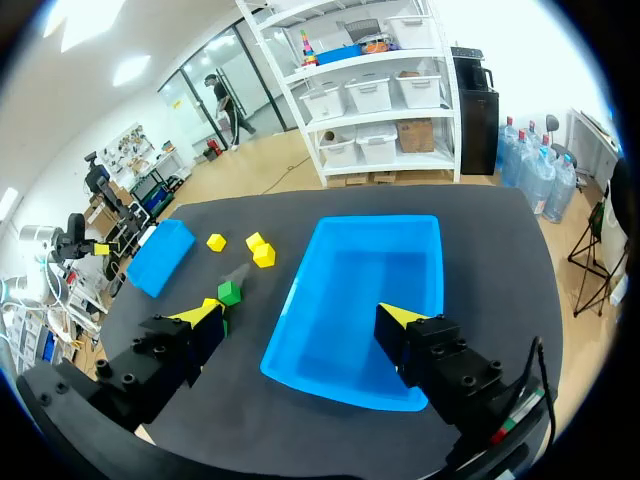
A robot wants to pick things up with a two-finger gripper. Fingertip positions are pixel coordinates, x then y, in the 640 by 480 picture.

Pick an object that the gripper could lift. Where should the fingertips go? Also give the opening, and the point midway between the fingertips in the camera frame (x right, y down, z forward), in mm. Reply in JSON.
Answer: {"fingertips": [[211, 253], [225, 237]], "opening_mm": 54, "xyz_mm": [-217, 30, 488]}

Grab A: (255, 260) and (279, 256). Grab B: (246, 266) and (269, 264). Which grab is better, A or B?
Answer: A

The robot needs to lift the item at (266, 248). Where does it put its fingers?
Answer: [[268, 273], [274, 243]]

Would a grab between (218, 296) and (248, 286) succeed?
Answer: Yes

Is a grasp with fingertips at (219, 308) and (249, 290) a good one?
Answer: Yes

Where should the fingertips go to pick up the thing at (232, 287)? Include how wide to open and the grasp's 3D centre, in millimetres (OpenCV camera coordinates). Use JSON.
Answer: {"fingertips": [[219, 303], [247, 294]], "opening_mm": 65, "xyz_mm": [-135, 120, 357]}

